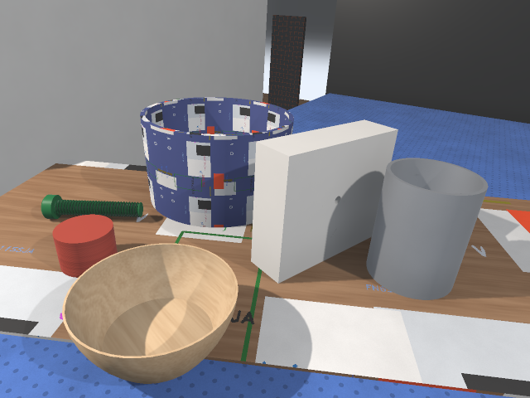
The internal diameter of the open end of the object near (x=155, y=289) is 0.102 m.
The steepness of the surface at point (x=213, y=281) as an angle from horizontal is 68 degrees.
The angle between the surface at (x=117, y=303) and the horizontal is 61 degrees.
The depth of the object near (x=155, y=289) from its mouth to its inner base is 0.039 m.
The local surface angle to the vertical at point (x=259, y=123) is 1 degree.
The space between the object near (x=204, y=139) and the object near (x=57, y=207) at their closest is 0.016 m.
